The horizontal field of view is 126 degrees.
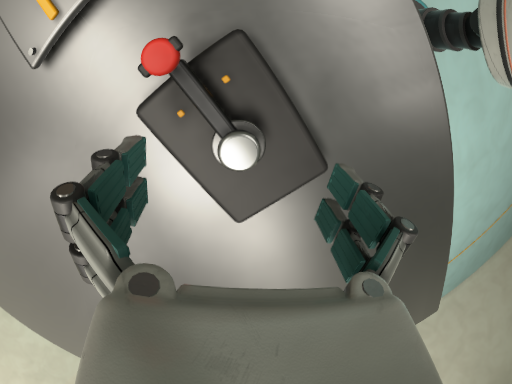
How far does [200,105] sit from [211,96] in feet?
0.037

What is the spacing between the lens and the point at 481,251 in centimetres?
227.7

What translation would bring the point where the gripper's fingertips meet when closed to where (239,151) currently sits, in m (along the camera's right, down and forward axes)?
(-0.002, -0.026, 0.035)

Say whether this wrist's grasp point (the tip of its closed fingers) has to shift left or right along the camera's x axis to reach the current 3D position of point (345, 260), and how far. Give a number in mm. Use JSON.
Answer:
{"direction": "right", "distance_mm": 62}

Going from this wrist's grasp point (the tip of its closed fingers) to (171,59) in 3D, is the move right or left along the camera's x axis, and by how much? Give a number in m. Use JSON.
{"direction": "left", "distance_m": 0.046}

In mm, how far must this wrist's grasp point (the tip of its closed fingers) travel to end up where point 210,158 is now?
80

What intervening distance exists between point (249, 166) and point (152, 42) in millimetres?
123

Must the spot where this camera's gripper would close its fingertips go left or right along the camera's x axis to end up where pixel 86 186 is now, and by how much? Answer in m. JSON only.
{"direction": "left", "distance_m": 0.058}

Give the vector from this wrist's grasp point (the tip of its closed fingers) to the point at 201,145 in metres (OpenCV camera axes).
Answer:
(-0.040, -0.037, 0.061)

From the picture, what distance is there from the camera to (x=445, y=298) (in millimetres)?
2775

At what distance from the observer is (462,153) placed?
1.288 m

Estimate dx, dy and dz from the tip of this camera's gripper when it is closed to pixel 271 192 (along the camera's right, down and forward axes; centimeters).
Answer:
(2.7, 0.7, 9.7)

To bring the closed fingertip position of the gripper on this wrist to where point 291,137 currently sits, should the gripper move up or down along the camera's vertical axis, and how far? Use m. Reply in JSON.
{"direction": "up", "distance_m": 0.045}

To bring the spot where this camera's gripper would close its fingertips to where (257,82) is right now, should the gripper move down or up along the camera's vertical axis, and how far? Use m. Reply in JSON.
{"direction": "up", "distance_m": 0.087}

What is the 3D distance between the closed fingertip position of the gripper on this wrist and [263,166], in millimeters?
84

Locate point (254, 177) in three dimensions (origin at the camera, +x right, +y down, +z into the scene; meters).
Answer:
(-0.002, -0.015, 0.233)

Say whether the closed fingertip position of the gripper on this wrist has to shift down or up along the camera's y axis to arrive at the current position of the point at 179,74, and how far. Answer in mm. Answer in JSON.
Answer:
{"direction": "up", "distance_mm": 83}

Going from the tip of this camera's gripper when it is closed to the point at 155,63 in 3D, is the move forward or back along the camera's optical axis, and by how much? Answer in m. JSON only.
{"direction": "back", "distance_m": 0.018}

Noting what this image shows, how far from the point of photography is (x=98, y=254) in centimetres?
5.5

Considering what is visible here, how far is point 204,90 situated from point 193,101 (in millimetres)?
12
